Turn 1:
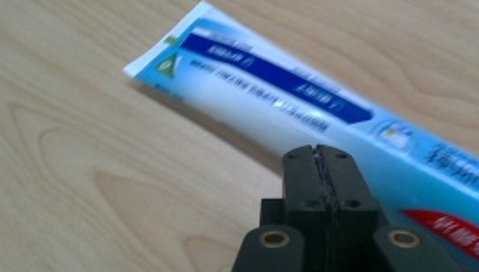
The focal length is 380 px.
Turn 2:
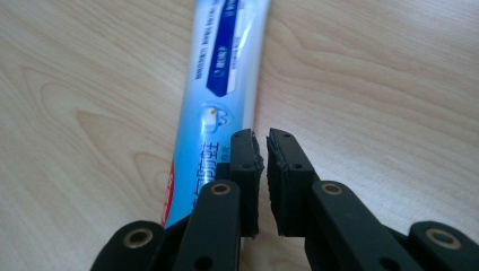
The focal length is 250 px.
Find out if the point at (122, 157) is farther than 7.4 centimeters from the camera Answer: yes
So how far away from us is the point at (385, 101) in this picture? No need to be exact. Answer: 14 centimeters
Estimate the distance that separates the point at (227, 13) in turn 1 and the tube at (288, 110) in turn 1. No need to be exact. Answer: 10 centimeters
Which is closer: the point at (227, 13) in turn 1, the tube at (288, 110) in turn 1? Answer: the tube at (288, 110) in turn 1
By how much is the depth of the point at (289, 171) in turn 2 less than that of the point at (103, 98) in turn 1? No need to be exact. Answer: 13 centimeters
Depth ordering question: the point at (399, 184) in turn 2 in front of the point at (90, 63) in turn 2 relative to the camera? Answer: yes
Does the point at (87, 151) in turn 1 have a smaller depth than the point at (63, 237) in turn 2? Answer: no
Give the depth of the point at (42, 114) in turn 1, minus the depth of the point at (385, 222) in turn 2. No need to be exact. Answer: 9 centimeters
